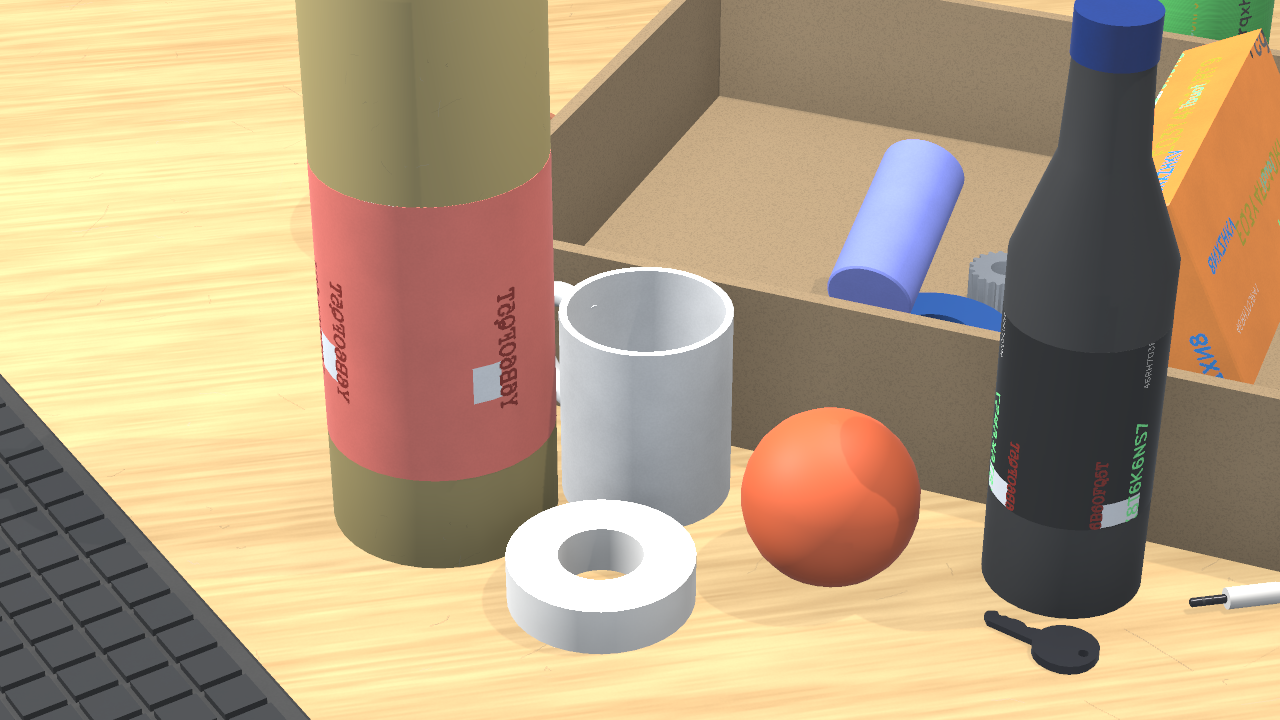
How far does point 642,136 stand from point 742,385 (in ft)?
0.753

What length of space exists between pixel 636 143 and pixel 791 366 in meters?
0.236

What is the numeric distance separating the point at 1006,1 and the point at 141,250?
20.20 inches

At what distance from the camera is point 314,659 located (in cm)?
93.9

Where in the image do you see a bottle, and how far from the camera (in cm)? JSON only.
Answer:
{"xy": [1085, 337], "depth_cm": 89.6}

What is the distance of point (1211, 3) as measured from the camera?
3.968 feet

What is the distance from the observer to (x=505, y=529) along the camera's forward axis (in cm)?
98.7

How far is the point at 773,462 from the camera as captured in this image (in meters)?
0.947

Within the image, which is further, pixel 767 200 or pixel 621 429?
pixel 767 200

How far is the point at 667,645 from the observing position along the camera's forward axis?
946 millimetres

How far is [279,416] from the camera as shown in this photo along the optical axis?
3.532ft

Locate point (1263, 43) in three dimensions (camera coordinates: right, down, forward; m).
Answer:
(0.278, -0.141, 1.161)

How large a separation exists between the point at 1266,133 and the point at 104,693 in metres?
0.561

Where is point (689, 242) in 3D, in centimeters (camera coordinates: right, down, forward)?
(2.3, -5.4, 119.6)

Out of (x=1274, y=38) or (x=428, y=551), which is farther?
(x=1274, y=38)

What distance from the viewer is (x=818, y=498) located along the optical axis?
3.067 feet

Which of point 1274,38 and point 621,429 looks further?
point 1274,38

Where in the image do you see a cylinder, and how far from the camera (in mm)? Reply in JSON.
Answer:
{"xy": [898, 227], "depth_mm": 1082}

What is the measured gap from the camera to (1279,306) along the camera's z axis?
1.105 m
